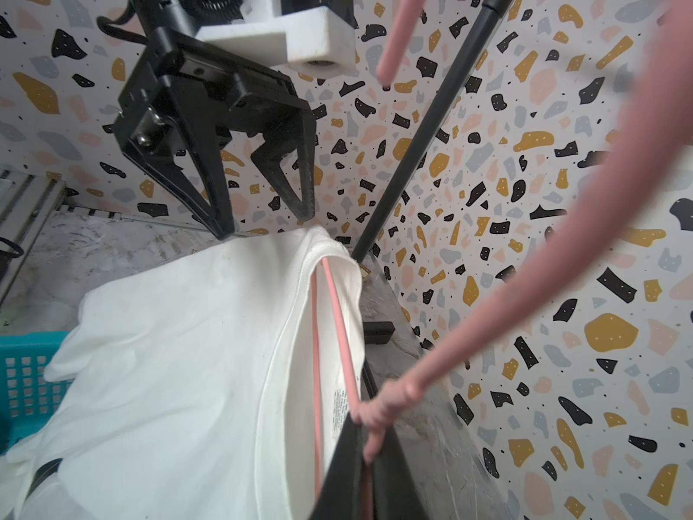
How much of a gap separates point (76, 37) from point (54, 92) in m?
0.097

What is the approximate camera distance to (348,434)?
8.1 cm

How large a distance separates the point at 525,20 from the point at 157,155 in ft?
2.449

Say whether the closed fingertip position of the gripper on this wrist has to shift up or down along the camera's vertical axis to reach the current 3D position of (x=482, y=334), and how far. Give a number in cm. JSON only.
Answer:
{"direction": "up", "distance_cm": 3.4}

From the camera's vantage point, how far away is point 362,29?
59.9 centimetres

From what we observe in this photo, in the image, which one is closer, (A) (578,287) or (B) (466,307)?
(A) (578,287)

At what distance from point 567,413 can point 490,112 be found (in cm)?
57.9

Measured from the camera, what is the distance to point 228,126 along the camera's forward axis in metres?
0.211

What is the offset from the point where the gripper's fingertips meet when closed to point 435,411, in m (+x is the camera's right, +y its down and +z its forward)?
(0.179, 0.245, 0.503)

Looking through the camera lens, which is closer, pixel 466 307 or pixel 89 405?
pixel 89 405

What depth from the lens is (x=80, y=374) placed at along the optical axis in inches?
11.02

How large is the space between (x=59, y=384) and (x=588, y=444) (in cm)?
71.7

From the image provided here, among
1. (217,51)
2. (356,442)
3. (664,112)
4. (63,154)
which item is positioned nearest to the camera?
(664,112)

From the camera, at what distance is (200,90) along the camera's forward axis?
0.577 ft

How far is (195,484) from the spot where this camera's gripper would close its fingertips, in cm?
14.9

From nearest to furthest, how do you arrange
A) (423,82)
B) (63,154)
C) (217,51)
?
(217,51) → (63,154) → (423,82)

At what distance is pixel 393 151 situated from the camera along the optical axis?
796 millimetres

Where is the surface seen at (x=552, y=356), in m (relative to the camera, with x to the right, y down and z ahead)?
(0.367, 0.159, 0.489)

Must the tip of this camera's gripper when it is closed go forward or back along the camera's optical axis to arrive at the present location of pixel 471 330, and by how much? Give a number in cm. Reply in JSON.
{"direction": "back", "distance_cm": 2.8}

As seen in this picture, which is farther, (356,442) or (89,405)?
(89,405)

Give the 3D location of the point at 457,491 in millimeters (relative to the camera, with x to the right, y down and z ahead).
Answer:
(195, 375, 495)

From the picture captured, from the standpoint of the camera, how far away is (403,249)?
0.842 meters

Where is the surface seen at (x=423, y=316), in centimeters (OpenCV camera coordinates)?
(20.5, 13.9, 75.5)

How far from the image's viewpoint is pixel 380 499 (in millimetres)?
62

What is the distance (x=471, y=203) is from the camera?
658mm

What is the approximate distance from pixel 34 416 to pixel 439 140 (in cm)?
85.3

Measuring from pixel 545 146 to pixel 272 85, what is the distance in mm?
546
